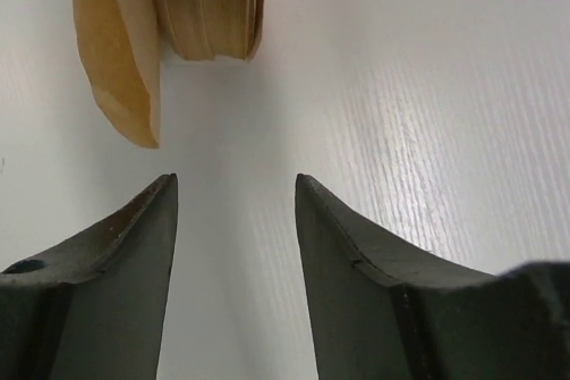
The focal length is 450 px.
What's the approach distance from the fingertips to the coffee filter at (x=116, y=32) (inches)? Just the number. 1.9
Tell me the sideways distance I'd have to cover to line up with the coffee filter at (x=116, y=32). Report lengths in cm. left by 4.3
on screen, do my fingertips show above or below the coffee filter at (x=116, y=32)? below
